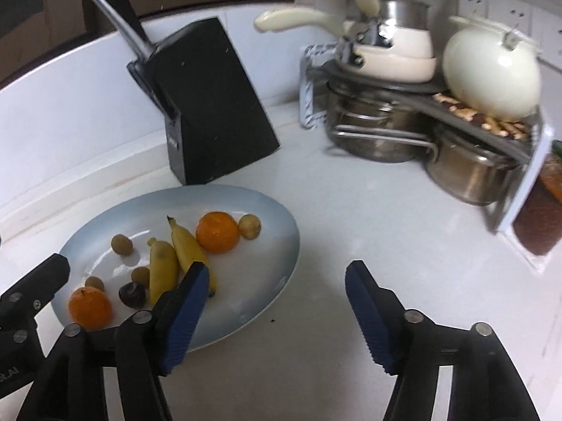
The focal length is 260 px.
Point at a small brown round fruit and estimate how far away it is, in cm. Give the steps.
Pixel: (248, 225)
Opposite edges: (247, 214), (252, 239)
Span in pixels = √((252 - 247)² + (239 - 214)²) = 25 px
True span ≈ 2.8 cm
Distance from the camera = focal length · true span / span in pixels = 260 · 2.8 / 25 = 29.1 cm
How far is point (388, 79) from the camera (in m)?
0.326
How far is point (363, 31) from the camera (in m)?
0.306
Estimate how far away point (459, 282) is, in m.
0.223
